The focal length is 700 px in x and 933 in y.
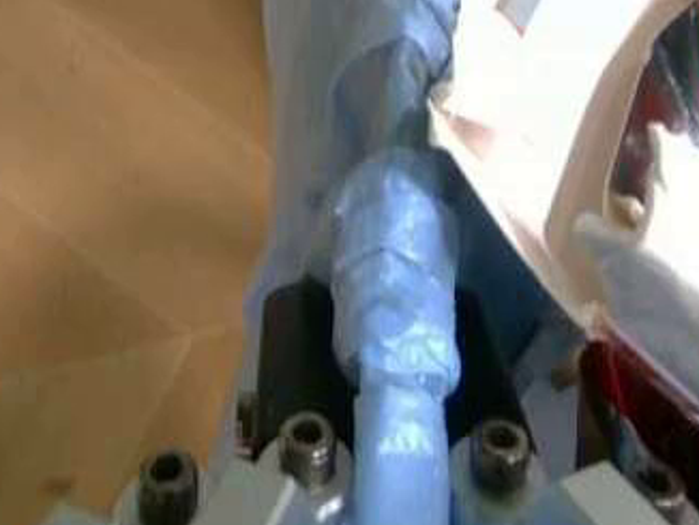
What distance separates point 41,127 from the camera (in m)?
0.529

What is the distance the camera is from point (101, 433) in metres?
0.454

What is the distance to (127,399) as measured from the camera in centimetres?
46.8

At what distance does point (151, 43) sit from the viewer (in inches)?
23.25

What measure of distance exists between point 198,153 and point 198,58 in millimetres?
76

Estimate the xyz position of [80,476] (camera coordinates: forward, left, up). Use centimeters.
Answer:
(43.9, 17.4, -10.4)

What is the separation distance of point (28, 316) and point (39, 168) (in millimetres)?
94

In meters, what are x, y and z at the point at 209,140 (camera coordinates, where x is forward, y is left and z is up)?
(0.569, 0.116, 0.075)

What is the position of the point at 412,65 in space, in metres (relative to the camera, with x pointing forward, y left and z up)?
(0.090, -0.008, 0.019)

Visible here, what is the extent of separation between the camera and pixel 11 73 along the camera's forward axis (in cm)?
54.1

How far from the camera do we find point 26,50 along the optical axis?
55.4 centimetres

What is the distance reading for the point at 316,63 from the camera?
11.2 centimetres

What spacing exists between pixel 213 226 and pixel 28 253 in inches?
5.34

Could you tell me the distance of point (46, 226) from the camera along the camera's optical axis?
1.638 ft

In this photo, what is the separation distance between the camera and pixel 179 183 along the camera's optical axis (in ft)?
1.791

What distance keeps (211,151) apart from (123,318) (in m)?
0.133
